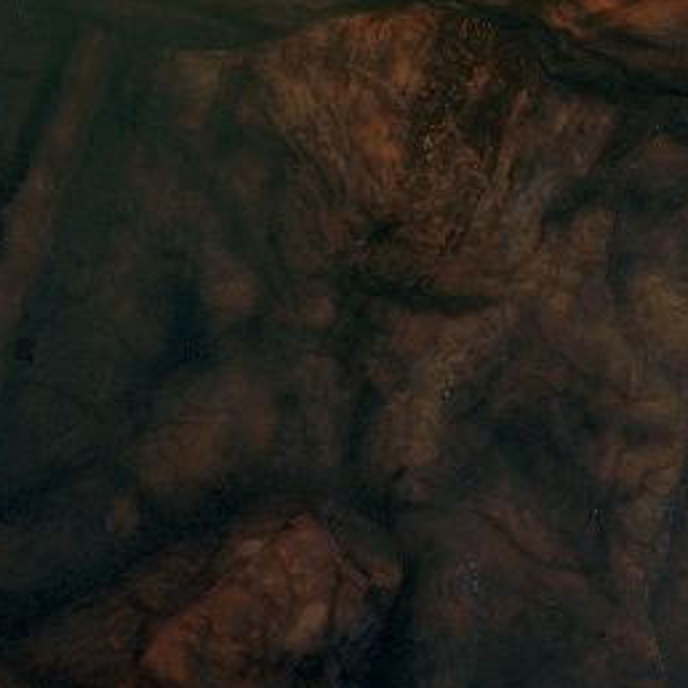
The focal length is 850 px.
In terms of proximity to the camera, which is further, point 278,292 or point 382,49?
point 278,292

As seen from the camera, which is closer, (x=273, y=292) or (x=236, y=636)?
(x=236, y=636)

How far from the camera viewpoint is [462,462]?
7605 millimetres

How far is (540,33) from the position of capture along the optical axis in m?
5.79

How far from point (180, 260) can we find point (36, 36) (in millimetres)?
2203

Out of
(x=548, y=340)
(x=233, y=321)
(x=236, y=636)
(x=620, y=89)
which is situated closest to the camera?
(x=236, y=636)

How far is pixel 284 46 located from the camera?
648 cm

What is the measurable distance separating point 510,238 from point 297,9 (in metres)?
2.31

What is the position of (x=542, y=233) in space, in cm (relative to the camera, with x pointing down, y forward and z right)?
(-91, 690, 163)

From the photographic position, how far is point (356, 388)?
7546mm

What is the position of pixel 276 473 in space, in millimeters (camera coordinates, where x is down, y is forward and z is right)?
(1085, 7213, -562)

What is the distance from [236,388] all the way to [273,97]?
2436 millimetres

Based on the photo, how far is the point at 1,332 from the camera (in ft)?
20.3

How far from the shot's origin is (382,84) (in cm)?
629

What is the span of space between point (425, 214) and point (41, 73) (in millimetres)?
3201

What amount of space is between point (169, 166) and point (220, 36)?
1.40 metres

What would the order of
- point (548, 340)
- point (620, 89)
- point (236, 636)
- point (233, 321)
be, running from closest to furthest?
point (236, 636) < point (620, 89) < point (548, 340) < point (233, 321)

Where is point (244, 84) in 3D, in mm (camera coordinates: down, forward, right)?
(-2142, 7036, -812)

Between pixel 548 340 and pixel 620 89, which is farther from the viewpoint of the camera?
pixel 548 340

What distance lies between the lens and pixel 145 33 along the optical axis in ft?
21.9

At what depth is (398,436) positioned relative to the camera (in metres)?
7.11

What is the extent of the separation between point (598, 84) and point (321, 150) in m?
2.14

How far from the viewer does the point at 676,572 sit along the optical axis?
8.32 meters
